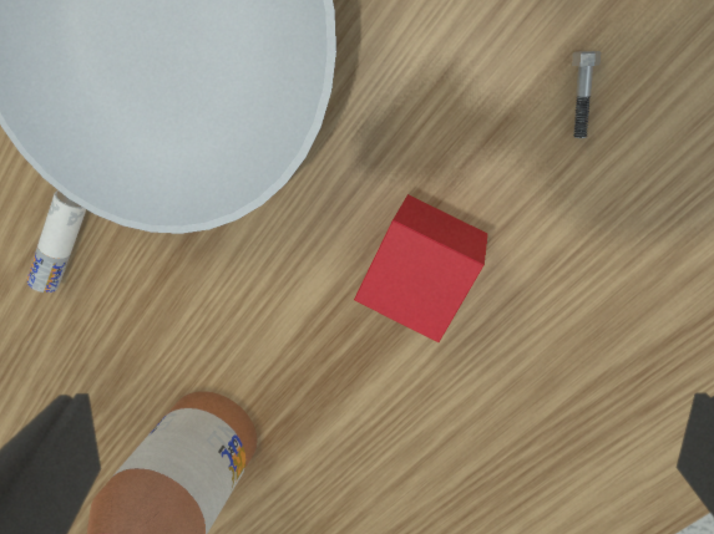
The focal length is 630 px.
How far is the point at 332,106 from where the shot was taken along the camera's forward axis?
24.2 cm

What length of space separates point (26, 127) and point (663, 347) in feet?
0.877

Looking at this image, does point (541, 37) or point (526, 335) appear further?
point (526, 335)

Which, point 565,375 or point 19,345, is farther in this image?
point 19,345

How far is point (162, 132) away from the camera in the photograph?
258 mm

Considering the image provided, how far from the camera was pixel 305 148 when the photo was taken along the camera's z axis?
22.1 cm

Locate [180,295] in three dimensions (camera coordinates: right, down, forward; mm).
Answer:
(-83, 13, 291)

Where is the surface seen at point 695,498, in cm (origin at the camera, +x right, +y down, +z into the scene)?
(14.4, 9.9, 26.9)

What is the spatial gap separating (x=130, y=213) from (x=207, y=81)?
61 mm

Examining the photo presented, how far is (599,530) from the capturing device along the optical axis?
0.938 feet

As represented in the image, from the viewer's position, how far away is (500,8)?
21.7 centimetres

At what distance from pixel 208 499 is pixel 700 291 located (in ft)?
0.697

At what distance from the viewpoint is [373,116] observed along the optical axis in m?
0.240

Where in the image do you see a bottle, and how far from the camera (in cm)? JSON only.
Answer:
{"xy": [171, 484], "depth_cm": 25.2}

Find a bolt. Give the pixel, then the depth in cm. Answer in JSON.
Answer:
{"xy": [583, 89], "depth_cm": 21.4}

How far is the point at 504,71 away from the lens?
22.4 cm

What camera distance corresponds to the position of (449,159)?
0.787 ft

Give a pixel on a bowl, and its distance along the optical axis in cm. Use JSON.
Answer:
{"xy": [156, 81], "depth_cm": 25.1}

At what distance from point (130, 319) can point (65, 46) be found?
0.413 feet

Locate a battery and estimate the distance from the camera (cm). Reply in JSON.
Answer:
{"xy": [55, 244], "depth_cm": 28.0}

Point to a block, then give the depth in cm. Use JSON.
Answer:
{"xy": [424, 268], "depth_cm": 22.1}
